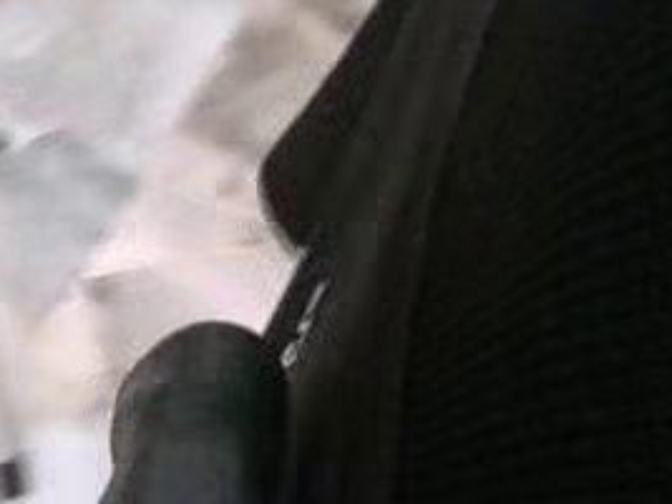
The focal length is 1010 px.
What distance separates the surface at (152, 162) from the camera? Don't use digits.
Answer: One thousand ninety-eight millimetres.
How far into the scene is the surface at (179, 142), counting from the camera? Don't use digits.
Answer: One thousand one hundred twenty-two millimetres.
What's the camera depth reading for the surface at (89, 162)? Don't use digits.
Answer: One thousand ninety-three millimetres.
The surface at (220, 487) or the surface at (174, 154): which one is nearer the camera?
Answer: The surface at (220, 487).
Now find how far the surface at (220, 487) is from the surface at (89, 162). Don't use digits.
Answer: One thousand sixty-four millimetres.
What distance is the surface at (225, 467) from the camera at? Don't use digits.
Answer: Sixty-eight millimetres.
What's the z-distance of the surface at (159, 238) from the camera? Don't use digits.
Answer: One thousand twenty-three millimetres.
